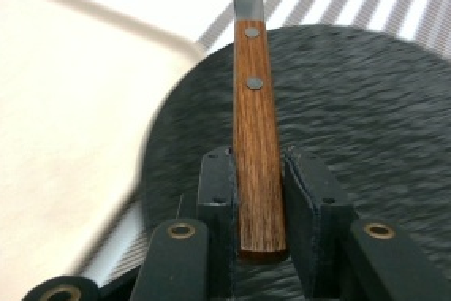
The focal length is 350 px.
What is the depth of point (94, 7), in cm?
24.7
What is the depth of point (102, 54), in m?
0.230
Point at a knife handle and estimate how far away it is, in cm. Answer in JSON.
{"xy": [263, 244], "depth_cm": 8.6}
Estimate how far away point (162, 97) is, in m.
0.213
